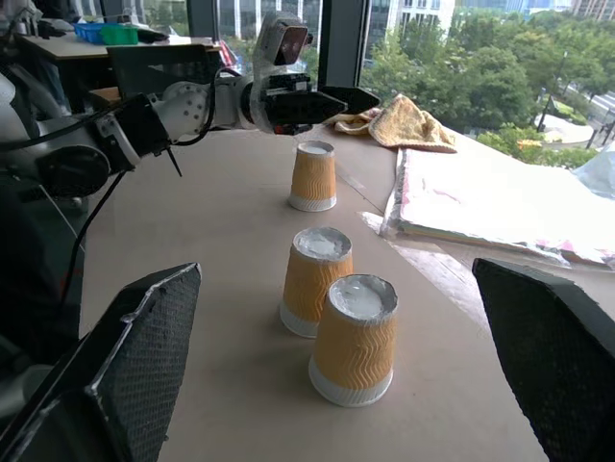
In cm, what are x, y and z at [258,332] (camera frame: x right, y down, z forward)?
(-4.0, 9.4, 35.3)

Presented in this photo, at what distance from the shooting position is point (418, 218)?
49.7 centimetres

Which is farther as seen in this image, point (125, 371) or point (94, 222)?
point (94, 222)

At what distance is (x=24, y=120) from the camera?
1.228 feet

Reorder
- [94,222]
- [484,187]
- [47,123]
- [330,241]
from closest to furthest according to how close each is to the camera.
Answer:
1. [330,241]
2. [47,123]
3. [94,222]
4. [484,187]

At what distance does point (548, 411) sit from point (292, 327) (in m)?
0.30

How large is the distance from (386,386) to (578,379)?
25.8 cm

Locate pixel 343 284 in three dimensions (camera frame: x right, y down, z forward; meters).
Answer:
(0.032, 0.041, 0.294)

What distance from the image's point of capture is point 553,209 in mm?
528

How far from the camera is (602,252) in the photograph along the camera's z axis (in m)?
0.45

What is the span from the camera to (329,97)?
1.288ft

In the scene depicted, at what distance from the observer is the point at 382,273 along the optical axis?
0.43m

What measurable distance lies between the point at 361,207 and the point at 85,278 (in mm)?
364

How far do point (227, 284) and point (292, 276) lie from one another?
0.10 m

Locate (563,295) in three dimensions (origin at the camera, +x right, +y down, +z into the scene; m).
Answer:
(0.050, 0.012, 0.071)

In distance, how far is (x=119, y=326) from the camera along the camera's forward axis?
0.07 metres

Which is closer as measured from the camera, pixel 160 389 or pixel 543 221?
pixel 160 389

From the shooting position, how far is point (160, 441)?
0.243 ft

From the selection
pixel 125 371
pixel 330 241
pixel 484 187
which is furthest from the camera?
pixel 484 187

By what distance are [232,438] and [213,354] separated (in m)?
0.08

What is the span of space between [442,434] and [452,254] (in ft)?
0.79

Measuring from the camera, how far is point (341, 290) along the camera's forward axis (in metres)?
0.29

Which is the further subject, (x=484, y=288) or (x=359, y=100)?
(x=359, y=100)
